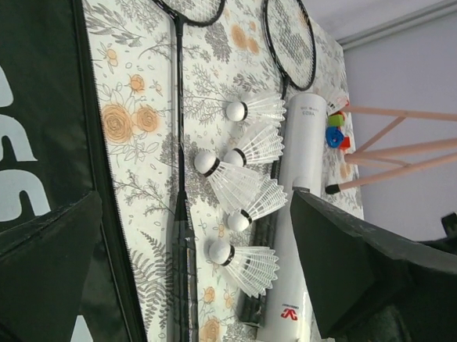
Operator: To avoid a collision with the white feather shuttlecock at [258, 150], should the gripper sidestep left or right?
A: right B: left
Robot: B
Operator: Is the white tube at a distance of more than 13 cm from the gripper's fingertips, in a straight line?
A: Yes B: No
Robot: A
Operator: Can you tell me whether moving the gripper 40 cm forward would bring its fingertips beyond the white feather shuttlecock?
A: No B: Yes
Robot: B
